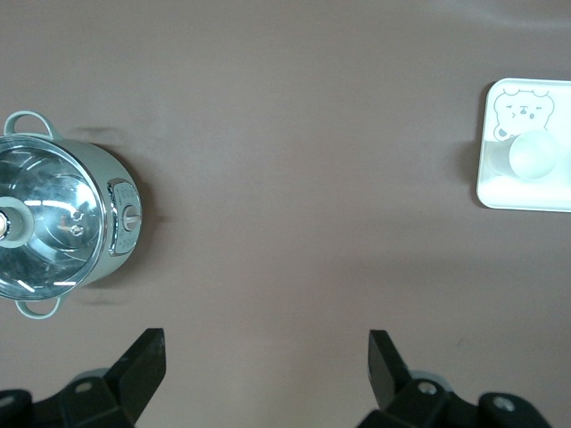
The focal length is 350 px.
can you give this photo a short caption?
robot gripper above a pot and a bear tray

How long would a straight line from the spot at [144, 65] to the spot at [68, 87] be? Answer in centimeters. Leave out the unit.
14.2

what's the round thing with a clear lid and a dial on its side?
an electric cooking pot

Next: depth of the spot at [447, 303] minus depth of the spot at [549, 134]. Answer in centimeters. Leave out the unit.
8.6

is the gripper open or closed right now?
it's open, with its two black fingers spread well apart.

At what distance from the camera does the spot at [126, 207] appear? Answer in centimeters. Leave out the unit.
53.6

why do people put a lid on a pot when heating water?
to keep heat in so it boils faster

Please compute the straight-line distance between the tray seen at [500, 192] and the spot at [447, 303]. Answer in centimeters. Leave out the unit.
22.0

